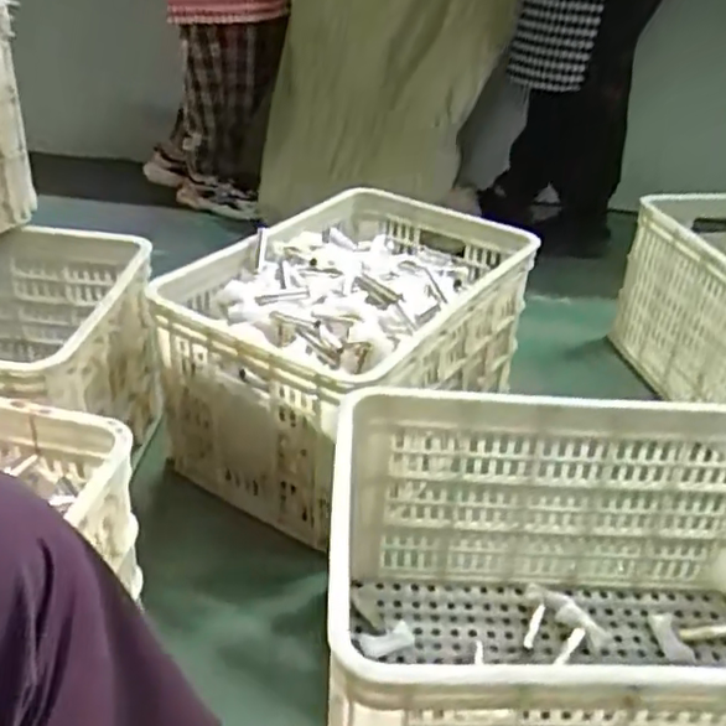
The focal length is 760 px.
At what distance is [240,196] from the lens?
72.33 inches

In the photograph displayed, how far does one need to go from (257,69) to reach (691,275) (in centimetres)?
101.5

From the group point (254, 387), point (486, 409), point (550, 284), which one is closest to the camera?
point (486, 409)

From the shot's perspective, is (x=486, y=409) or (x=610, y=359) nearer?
(x=486, y=409)

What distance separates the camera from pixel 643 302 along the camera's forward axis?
130.6cm

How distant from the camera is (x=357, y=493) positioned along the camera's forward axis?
2.827 feet

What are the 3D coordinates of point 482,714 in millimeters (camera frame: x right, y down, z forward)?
(88, 259, 562)

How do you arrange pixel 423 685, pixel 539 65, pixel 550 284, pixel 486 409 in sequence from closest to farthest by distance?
pixel 423 685, pixel 486 409, pixel 539 65, pixel 550 284

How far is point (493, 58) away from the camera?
1613 mm

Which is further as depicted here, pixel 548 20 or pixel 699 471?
pixel 548 20

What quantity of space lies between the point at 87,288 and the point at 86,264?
4.7 centimetres

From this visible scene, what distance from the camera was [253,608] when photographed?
0.908 m

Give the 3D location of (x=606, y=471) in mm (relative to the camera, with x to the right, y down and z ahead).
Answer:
(268, 120, 838)

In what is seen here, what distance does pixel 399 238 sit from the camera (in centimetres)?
128.5

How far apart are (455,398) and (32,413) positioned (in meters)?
0.421

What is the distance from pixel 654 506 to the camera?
0.867 m

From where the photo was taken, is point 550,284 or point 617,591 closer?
point 617,591

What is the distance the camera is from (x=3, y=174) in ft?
3.376

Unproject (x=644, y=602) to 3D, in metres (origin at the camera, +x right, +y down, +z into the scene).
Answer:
(0.343, 0.291, 0.924)

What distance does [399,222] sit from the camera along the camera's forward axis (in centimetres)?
129.1

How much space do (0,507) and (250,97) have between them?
1.569m

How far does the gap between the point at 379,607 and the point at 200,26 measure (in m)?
1.274

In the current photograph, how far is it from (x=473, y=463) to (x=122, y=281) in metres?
0.532
